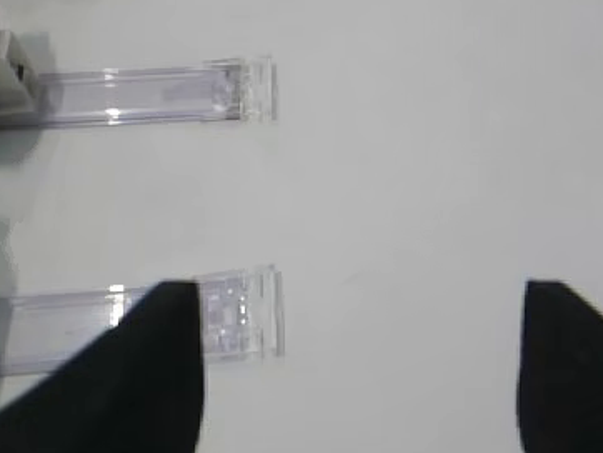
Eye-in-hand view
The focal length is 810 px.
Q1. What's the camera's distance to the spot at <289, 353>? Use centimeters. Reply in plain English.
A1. About 34.4 centimeters from the camera.

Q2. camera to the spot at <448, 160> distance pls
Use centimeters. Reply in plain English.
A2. Close to 39.2 centimeters.

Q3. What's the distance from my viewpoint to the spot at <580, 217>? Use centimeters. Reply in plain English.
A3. Looks like 37.1 centimeters.

